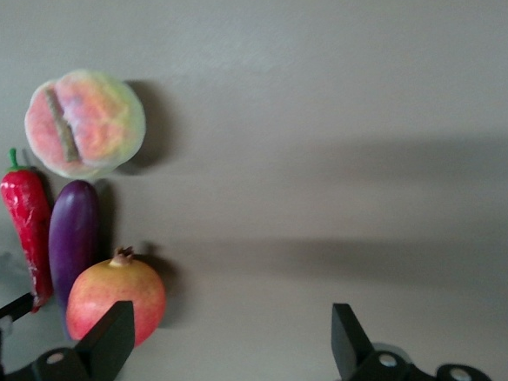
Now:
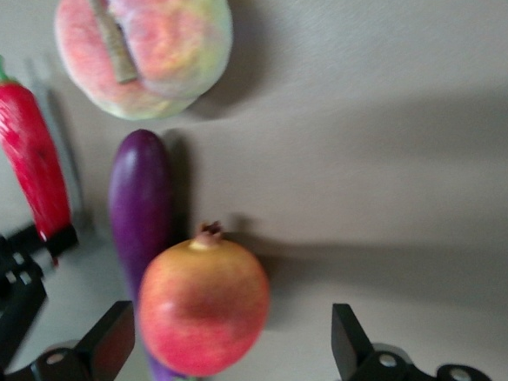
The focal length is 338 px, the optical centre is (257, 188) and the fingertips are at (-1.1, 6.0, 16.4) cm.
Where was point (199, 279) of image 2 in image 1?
[112, 286]
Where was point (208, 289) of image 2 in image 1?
[117, 293]
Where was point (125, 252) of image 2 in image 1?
[60, 266]
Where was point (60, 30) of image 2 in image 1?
[28, 123]
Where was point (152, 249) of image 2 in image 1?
[82, 265]
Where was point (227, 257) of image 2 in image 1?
[134, 271]
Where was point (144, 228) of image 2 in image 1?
[76, 249]
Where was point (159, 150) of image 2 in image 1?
[91, 195]
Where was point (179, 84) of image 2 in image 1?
[106, 162]
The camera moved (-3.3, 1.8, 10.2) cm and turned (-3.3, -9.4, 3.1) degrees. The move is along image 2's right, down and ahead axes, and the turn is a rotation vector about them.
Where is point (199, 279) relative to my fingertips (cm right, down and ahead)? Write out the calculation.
Match in image 1: (112, 286)
Lens distortion: small, but the point shifts too little to triangulate reliably
Depth ≈ 17.4 cm
Right of the camera = (x - centre x) * depth / focal length = (199 - 257) * 17.4 / 338 = -3.0 cm
Down from the camera = (y - centre y) * depth / focal length = (279 - 188) * 17.4 / 338 = 4.7 cm
From the fingertips = (right, down, depth) - fingertips = (-3.0, 4.7, 17.4) - (-1.1, 6.0, 16.4) = (-1.9, -1.3, 1.0) cm
Between the fingers? maybe
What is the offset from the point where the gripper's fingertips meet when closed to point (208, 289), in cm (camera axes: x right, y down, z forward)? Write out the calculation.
Match in image 1: (117, 293)
Lens distortion: small
With the camera's turn undone = (117, 293) rotated by (3.3, 9.4, -3.1) degrees = (185, 273)
Parallax in x = 185 - 208 = -23 px
Pixels from centre = 185 - 257 = -72 px
Depth = (focal length * move right - pixels from centre * move ahead) / parallax = (338 * (-3.3) - (-72) * 10.2) / (-23) = (-1115.4 - (-734.4)) / (-23) = -381 / (-23) = 16.6 cm
Right of the camera = (x - centre x) * depth / focal length = (208 - 257) * 16.6 / 338 = -2.4 cm
Down from the camera = (y - centre y) * depth / focal length = (289 - 188) * 16.6 / 338 = 5.0 cm
From the fingertips = (right, down, depth) - fingertips = (-2.4, 5.0, 16.6) - (-1.1, 6.0, 16.4) = (-1.3, -1.0, 0.2) cm
Between the fingers? maybe
